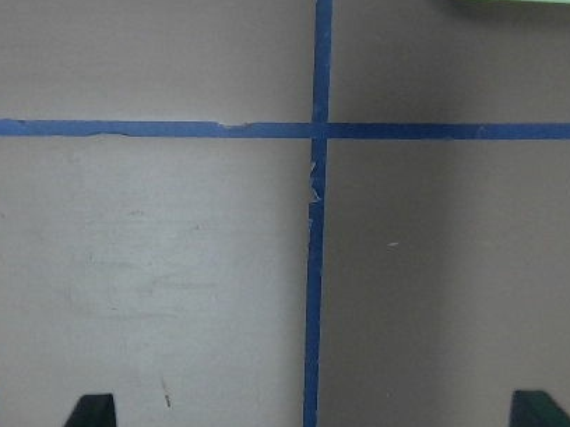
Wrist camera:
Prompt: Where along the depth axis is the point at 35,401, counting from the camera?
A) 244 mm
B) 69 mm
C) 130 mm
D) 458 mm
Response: D) 458 mm

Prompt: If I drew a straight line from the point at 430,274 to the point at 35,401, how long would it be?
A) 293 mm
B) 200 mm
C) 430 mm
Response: A) 293 mm

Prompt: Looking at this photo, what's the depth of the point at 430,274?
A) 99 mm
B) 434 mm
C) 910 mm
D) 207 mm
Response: B) 434 mm

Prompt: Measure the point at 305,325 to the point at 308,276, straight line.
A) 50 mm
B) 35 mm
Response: B) 35 mm

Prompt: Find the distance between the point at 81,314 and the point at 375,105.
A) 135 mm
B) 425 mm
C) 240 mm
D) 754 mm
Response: C) 240 mm

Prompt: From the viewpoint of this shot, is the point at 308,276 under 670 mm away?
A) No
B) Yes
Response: B) Yes

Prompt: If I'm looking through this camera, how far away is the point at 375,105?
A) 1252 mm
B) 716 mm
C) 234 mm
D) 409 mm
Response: D) 409 mm

